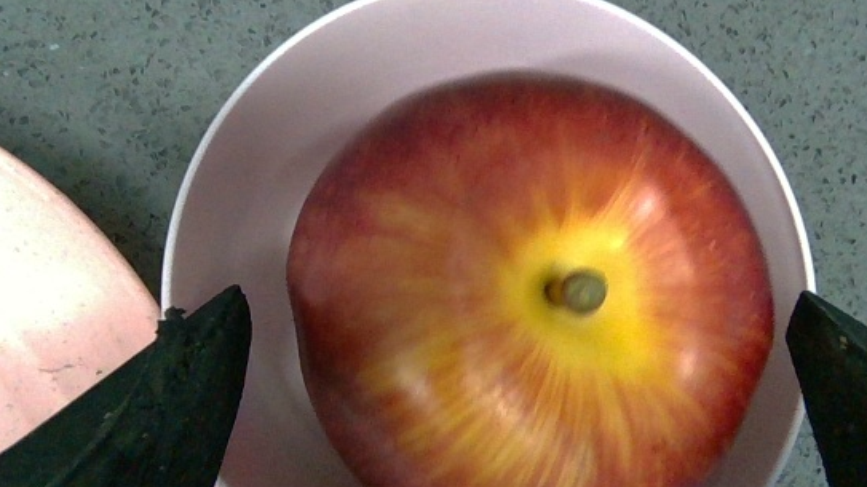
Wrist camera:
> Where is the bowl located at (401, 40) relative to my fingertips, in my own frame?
21 mm left / 29 mm up / 52 mm forward
